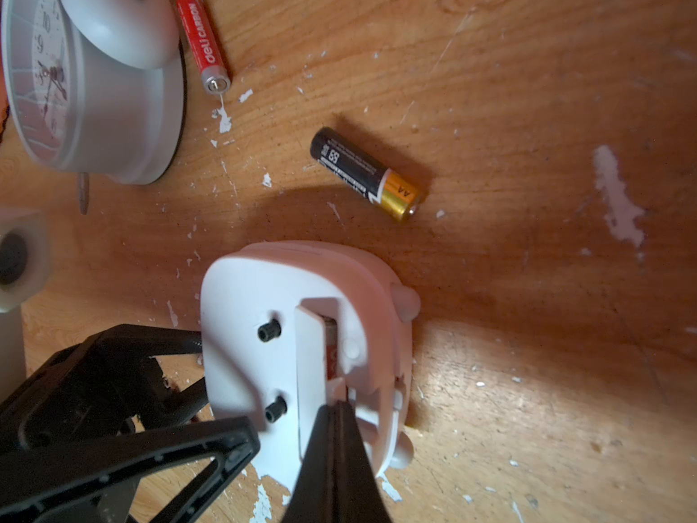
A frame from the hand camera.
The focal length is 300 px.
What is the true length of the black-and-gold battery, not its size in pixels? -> about 2 inches
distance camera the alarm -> about 4 inches
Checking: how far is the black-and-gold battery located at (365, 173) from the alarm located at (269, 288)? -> about 2 inches
